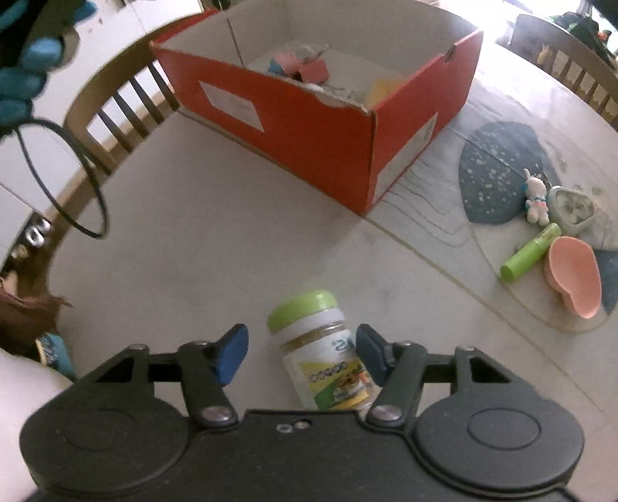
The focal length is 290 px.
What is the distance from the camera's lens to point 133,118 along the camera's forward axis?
21.18 inches

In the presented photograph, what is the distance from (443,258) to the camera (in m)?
0.20

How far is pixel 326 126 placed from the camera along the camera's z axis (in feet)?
0.49

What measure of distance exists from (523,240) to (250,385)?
0.25 metres

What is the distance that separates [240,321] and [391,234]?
0.425 feet

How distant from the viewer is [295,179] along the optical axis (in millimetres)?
240

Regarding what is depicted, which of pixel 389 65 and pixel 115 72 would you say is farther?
pixel 115 72

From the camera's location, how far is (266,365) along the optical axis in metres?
0.19

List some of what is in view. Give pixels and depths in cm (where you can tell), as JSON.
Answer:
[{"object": "green tube", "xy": [530, 250], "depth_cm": 17.6}, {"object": "pink heart-shaped bowl", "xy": [576, 276]}, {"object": "grey heart-shaped dish", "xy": [572, 207]}, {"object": "green lid", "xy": [303, 310]}]

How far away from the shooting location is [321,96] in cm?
13.0

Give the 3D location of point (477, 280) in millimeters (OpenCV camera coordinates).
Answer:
(132, 12, 190)

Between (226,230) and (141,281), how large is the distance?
92 mm

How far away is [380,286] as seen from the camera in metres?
0.20

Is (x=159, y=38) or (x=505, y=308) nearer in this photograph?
(x=505, y=308)

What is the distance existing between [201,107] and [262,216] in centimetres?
14.8

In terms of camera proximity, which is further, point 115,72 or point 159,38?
point 115,72

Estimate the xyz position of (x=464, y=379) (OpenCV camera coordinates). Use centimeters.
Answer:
(4.5, 3.2, 6.8)

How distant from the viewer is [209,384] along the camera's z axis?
0.07 meters
